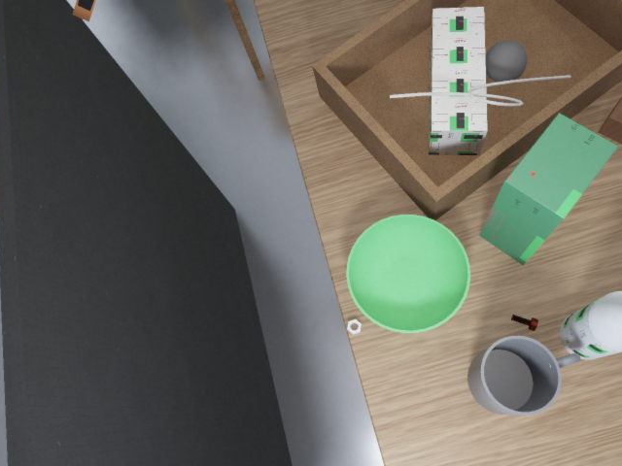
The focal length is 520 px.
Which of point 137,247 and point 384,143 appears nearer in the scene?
point 384,143

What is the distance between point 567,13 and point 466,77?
9.09 inches

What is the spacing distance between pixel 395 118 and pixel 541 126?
0.652ft

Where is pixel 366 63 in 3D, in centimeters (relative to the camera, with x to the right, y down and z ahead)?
(8.3, -25.0, 75.9)

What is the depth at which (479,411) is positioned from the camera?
23.73 inches

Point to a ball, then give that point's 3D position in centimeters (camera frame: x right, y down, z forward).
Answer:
(505, 61), at (26.2, -23.0, 68.6)

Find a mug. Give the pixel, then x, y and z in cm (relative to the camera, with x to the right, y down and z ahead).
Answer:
(517, 376), at (24.5, 17.0, 60.5)

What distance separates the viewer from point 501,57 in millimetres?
688

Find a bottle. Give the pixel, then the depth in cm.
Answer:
[612,324], 48.5 cm

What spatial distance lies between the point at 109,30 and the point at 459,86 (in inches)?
75.57

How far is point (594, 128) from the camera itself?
693 mm

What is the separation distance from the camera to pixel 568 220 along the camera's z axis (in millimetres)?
658

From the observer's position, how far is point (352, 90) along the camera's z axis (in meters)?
0.768

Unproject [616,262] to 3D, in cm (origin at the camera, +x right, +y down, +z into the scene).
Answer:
(38.0, 3.7, 63.2)

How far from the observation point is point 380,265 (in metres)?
0.673

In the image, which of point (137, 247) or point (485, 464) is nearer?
point (485, 464)

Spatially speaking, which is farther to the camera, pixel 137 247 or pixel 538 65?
pixel 137 247

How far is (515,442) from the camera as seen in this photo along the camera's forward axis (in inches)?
23.08

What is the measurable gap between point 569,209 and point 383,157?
263 millimetres

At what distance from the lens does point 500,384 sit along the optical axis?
1.984 ft
